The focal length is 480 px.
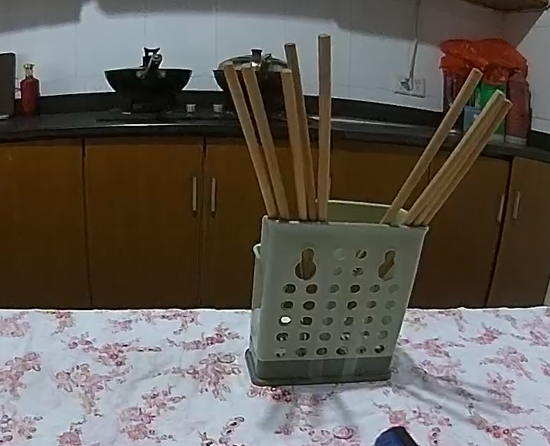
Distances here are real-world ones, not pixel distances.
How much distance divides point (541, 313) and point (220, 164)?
112.1 cm

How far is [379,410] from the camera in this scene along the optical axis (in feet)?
1.21

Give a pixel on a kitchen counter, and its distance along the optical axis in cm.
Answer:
(54,126), 145.2 cm

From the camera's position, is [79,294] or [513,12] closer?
[79,294]

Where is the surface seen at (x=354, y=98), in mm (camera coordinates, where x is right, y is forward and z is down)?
(383, 2150, -579)

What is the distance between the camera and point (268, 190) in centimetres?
33.2

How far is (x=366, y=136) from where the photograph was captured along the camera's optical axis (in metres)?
1.61

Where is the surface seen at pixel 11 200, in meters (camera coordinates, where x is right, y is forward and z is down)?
(-0.854, 1.396, -0.098)

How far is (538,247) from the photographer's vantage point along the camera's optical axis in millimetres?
1882

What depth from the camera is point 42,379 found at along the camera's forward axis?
352 mm

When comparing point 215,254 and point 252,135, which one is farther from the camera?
point 215,254

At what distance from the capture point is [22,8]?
1739 mm

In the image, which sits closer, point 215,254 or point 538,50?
point 215,254

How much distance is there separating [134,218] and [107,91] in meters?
0.73

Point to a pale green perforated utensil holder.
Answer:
(336, 303)

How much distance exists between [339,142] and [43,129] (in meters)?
0.97

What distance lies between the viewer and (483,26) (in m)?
2.19

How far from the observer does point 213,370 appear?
1.318 feet

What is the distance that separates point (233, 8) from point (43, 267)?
52.81 inches
